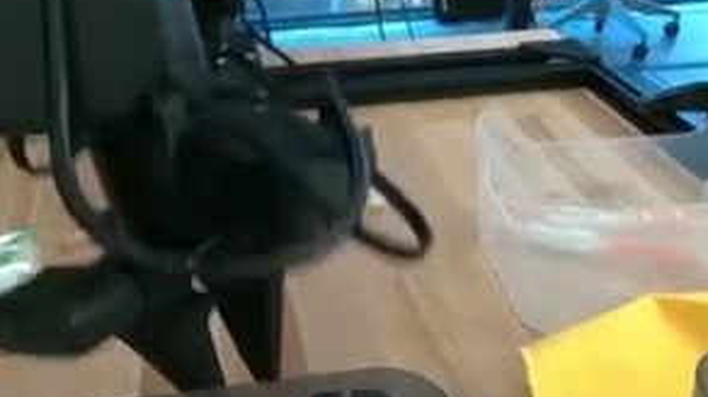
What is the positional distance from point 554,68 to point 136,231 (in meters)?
0.60

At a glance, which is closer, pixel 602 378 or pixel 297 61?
pixel 602 378

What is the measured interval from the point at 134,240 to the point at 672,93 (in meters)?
0.55

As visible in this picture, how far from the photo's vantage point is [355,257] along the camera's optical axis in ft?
1.67

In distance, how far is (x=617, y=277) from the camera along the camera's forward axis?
1.593 ft

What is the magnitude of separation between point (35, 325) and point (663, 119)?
1.853 ft

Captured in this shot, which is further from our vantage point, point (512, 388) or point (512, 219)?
point (512, 219)

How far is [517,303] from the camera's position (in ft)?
1.52

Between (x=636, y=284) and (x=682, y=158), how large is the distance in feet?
0.47

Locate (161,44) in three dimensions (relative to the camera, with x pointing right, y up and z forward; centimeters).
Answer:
(-5.5, 4.3, 22.4)

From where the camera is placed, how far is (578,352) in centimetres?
36.9

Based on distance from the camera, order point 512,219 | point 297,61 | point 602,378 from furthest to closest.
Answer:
point 297,61
point 512,219
point 602,378

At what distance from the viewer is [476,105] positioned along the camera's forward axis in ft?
2.44

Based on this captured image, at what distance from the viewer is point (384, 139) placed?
2.225 ft

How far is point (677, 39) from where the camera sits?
12.158 ft

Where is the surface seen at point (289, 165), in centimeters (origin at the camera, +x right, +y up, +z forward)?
(-2.2, 1.1, 26.7)

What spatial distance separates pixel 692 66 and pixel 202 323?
3.48m

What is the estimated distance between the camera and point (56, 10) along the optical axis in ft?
0.69

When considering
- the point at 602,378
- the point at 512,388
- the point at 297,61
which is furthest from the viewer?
the point at 297,61

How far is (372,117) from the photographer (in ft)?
2.37

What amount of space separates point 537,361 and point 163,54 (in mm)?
224

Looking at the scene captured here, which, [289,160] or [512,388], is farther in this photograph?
[512,388]

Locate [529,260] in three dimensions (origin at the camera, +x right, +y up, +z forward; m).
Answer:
(0.108, -0.040, 0.499)
